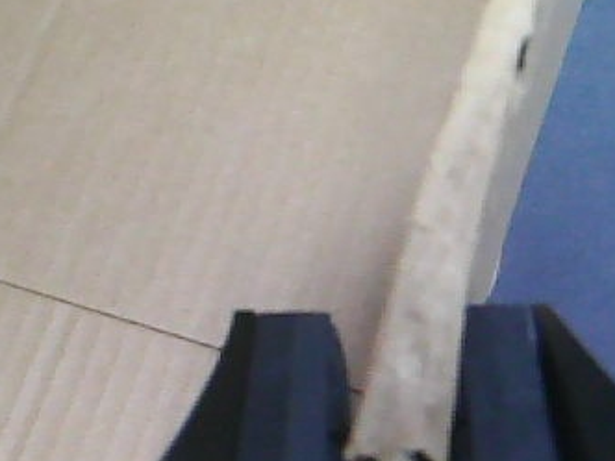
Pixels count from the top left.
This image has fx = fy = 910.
Input: how far away is the spot at (158, 150) from the camera in this shot
Use cm. Digits only.
Output: 31.0
Input: Measure how far the spot at (184, 8) and the spot at (169, 391) are from each other. Use cm. Digits only.
Output: 13.2
Input: From where this photo was taken, how far away is the spot at (169, 391)? Use cm. Digits only.
Output: 29.0
Input: how far apart the spot at (158, 150) and the spot at (156, 206)
Use cm. Digits only.
Output: 1.9
Input: What's the camera's distance to the spot at (156, 206)? Use cm. Digits only.
Output: 30.5
Input: For my depth test, please say which of the spot at (228, 50) and the spot at (547, 411) is the farther object.
Output: spot at (228, 50)
